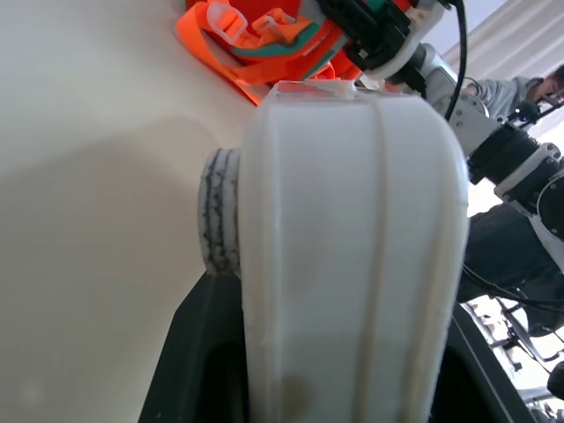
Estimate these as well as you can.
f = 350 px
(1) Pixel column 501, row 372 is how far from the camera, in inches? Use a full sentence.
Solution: In this image, the depth of pixel column 501, row 372 is roughly 2.5 inches.
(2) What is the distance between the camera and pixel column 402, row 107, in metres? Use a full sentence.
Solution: From where the picture was taken, pixel column 402, row 107 is about 0.065 metres away.
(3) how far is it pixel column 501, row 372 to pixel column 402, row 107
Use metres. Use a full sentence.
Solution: The distance from pixel column 501, row 372 to pixel column 402, row 107 is 0.052 metres.
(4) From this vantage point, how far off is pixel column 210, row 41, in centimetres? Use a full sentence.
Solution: Seen from the camera, pixel column 210, row 41 lies at a depth of 39.4 centimetres.
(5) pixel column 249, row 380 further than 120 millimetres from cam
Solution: No
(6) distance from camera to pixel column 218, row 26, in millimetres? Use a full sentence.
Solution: The z-distance from the camera to pixel column 218, row 26 is 399 millimetres.
